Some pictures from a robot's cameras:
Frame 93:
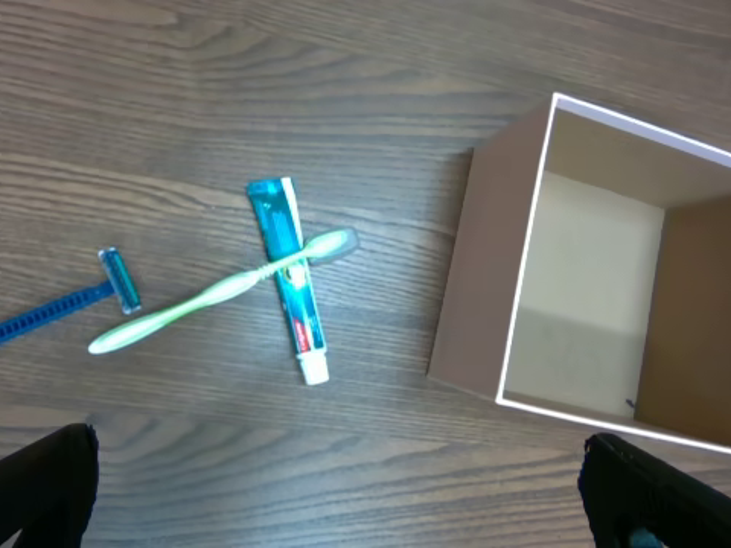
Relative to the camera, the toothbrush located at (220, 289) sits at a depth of 328 millimeters.
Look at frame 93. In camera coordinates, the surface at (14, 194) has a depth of 312 millimeters.
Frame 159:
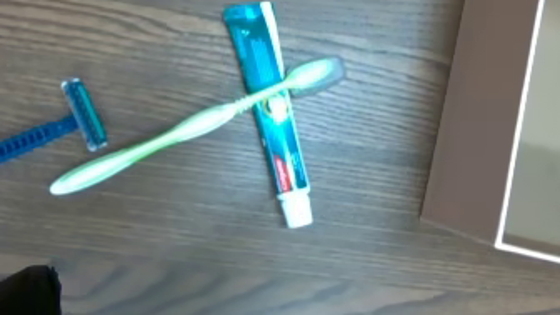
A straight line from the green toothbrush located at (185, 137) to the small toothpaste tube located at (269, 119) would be 52 millimeters long.
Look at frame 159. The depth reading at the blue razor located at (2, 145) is 330 millimeters.
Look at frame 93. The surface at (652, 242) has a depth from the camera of 431 millimeters.
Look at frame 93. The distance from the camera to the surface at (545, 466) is 390 millimeters.
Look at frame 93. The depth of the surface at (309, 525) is 342 millimeters.
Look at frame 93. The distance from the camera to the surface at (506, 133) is 346 millimeters.
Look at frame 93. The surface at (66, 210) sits 319 millimeters from the camera.
